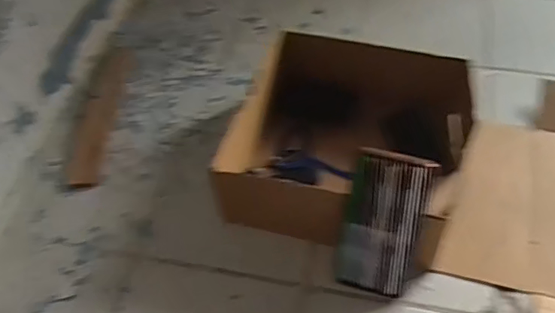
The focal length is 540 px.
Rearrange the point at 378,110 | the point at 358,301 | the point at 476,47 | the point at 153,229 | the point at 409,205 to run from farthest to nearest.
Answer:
the point at 476,47, the point at 378,110, the point at 153,229, the point at 358,301, the point at 409,205

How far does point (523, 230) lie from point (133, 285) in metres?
0.45

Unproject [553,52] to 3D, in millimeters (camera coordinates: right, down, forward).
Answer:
(462, -174, 894)

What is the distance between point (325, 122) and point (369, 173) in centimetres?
22.5

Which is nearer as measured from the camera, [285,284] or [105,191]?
[285,284]

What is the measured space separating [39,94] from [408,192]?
1.653 ft

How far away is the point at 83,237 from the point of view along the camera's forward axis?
650 millimetres

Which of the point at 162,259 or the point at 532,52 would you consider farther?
the point at 532,52

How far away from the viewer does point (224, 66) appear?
868 millimetres

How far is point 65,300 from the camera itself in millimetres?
594

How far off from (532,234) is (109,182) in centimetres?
52.8

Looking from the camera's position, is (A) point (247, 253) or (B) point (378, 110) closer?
(A) point (247, 253)

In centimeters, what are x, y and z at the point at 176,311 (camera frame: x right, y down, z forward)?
(-11.1, 17.0, 58.5)

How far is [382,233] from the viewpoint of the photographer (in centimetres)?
54.4

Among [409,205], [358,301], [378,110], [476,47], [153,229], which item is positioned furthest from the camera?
[476,47]

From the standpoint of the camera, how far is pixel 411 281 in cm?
58.9

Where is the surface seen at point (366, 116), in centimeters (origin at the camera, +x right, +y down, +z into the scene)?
(12.4, -5.5, 74.3)

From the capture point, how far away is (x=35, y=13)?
2.281 ft

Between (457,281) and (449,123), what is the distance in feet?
0.75

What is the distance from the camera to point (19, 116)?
0.68 metres

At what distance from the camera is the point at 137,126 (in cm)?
77.0

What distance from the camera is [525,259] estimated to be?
60.6 cm

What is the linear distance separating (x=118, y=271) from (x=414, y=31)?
0.60m
